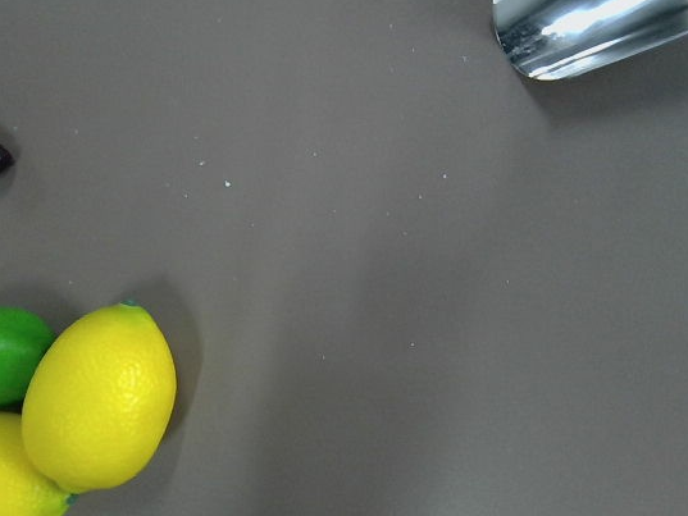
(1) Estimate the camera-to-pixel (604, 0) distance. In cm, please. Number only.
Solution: 27.0
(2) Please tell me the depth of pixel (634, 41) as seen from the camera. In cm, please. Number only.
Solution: 26.5
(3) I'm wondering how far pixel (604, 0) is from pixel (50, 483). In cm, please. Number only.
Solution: 35.3
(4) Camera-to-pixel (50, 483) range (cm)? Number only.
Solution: 29.8
